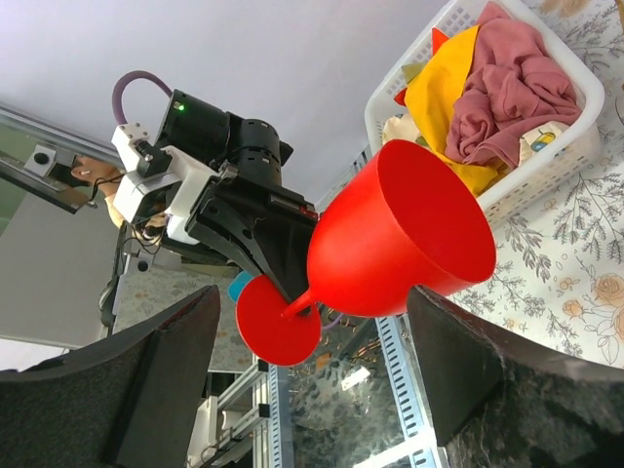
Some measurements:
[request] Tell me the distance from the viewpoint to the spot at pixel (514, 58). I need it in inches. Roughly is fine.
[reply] Somewhere near 16 inches.
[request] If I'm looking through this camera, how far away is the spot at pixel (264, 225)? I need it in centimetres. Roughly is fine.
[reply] 32 centimetres.
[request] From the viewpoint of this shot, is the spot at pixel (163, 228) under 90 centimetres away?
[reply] Yep
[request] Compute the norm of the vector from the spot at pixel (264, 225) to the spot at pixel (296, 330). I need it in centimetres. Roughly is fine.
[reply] About 9 centimetres, straight-line.
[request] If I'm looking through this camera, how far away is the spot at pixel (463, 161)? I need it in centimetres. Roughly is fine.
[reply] It's roughly 43 centimetres from the lens.
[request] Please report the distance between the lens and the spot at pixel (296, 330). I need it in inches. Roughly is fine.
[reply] Somewhere near 12 inches.
